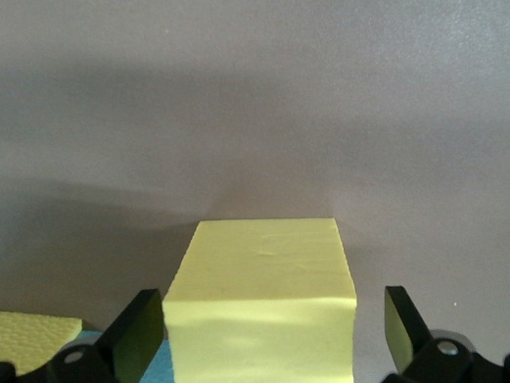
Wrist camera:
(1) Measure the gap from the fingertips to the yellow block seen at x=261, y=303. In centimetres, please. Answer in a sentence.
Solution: Right now, the yellow block seen at x=261, y=303 is 4.8 cm from the gripper tips.
